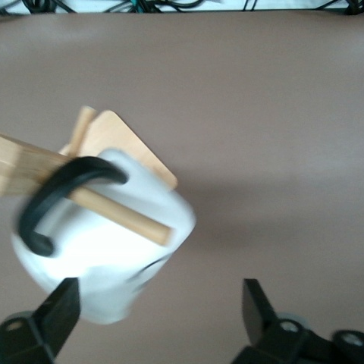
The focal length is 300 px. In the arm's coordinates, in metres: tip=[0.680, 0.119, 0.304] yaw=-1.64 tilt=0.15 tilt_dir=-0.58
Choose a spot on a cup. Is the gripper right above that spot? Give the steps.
Cup: pixel (105, 261)
Spot straight below the gripper: (160, 232)
Offset right in the image: about -0.033 m
Offset up in the image: about 0.017 m (measured parallel to the ground, though from here the point appears below the landing spot)
Image right, in the arm's axes = (cos(yaw), sin(yaw)) = (cos(-1.64), sin(-1.64)) = (-0.069, -0.998)
Image up, in the arm's axes = (-sin(yaw), cos(yaw)) = (0.998, -0.069)
Move = offset right * image right + offset up * image up = -0.033 * (-0.069, -0.998) + 0.017 * (0.998, -0.069) = (0.019, 0.032) m
Goal = tip + move = (0.680, 0.119) + (0.019, 0.032) = (0.699, 0.151) m
Distance to move = sqrt(0.019^2 + 0.032^2) = 0.037 m
Lined up (within 0.02 m)? 0.037 >= 0.02, so no
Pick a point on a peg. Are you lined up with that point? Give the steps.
Peg: pixel (120, 213)
Spot straight below the gripper: (160, 232)
Offset right in the image: about -0.019 m
Offset up in the image: about 0.048 m
Image right, in the arm's axes = (cos(yaw), sin(yaw)) = (cos(-1.64), sin(-1.64)) = (-0.069, -0.998)
Image up, in the arm's axes = (-sin(yaw), cos(yaw)) = (0.998, -0.069)
Move = offset right * image right + offset up * image up = -0.019 * (-0.069, -0.998) + 0.048 * (0.998, -0.069) = (0.049, 0.016) m
Goal = tip + move = (0.680, 0.119) + (0.049, 0.016) = (0.729, 0.135) m
Distance to move = sqrt(0.049^2 + 0.016^2) = 0.052 m
Lined up (within 0.02 m)? 0.052 >= 0.02, so no
